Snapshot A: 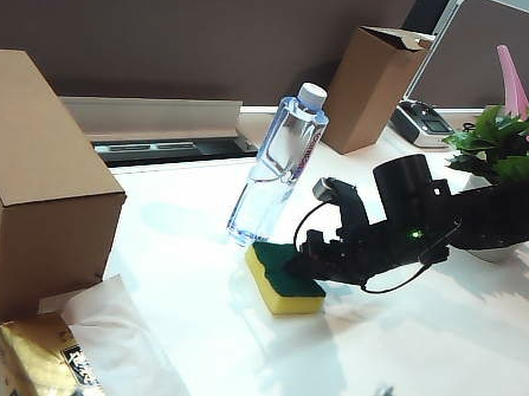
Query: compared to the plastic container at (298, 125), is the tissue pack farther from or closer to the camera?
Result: Closer.
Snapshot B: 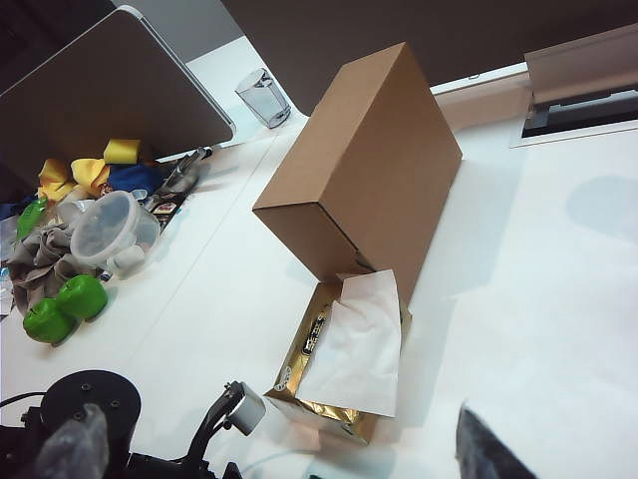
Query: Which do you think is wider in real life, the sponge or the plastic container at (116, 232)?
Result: The plastic container.
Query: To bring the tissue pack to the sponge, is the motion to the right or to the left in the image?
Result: Left.
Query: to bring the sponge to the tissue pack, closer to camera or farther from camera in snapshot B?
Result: Closer.
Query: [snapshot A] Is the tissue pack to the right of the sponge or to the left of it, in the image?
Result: Left.
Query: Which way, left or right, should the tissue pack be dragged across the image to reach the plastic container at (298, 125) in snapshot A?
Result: Right.
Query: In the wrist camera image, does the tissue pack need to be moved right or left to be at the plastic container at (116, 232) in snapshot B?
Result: Left.
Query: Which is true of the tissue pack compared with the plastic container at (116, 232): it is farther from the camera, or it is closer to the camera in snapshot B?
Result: Closer.
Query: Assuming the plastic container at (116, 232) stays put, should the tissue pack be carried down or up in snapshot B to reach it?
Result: Up.
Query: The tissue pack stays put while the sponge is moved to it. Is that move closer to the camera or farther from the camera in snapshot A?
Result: Closer.
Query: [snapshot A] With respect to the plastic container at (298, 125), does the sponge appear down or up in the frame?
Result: Down.
